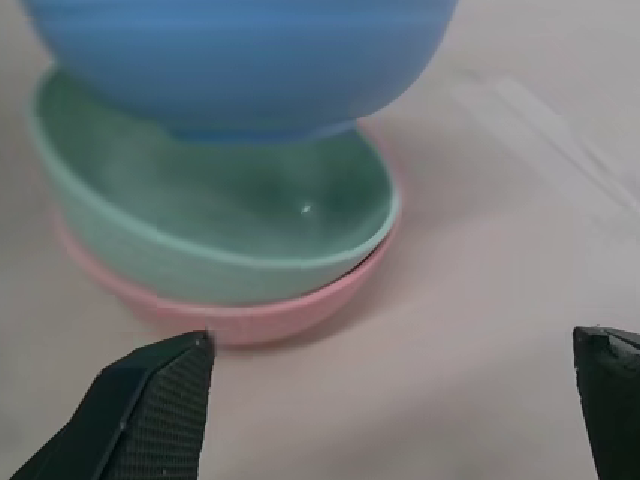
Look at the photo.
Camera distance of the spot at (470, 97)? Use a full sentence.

From where the picture was taken, the spot at (470, 97) is about 403 millimeters away.

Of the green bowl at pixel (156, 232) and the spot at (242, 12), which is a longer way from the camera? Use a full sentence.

Of the green bowl at pixel (156, 232) and the spot at (242, 12), the one with the larger depth is the green bowl at pixel (156, 232).

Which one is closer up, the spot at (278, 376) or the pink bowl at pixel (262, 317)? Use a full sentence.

The spot at (278, 376) and the pink bowl at pixel (262, 317) differ in depth, and the closer of them is the pink bowl at pixel (262, 317).

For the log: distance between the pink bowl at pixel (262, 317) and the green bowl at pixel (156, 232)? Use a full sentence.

The segment joining the pink bowl at pixel (262, 317) and the green bowl at pixel (156, 232) has a length of 46 millimeters.

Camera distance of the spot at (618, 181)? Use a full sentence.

From the lens, the spot at (618, 181) is about 368 millimeters away.

